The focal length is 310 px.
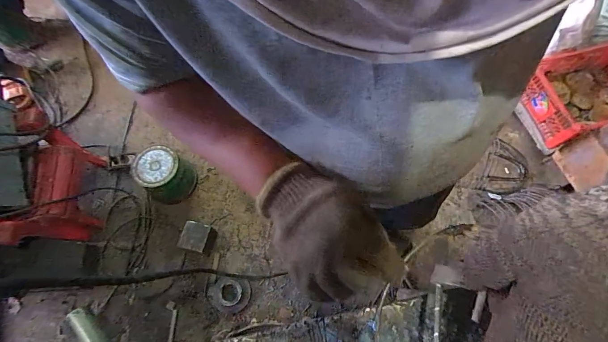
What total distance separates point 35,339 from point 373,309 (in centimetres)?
127.0

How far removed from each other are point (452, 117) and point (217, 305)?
1.069 metres

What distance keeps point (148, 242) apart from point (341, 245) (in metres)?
1.137

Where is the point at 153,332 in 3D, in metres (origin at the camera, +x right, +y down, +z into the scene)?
(-0.508, 0.543, 1.038)

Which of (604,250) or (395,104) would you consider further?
(395,104)

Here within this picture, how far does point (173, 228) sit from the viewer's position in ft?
4.036

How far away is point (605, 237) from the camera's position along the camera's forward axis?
0.148 meters

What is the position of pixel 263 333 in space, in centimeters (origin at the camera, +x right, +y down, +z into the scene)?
(-4.0, 16.1, 30.5)

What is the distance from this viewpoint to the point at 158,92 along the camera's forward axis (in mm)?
299

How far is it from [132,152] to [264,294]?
845 mm

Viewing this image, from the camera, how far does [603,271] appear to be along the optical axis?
0.147 meters

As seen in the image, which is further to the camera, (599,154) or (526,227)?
(599,154)

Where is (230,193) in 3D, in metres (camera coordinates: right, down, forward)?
(-0.306, 0.092, 1.283)

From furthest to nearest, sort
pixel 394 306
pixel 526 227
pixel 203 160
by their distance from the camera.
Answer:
pixel 203 160
pixel 394 306
pixel 526 227

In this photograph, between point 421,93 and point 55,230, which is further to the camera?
point 55,230

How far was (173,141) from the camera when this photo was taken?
4.581 feet

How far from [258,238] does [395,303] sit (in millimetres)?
947

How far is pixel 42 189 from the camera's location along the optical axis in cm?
97.6

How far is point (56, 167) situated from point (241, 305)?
79.3cm

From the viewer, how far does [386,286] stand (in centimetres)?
31.2

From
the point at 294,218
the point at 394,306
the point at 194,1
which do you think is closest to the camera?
the point at 194,1

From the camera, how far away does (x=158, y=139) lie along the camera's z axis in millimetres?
1363

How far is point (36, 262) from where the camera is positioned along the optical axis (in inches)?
39.77
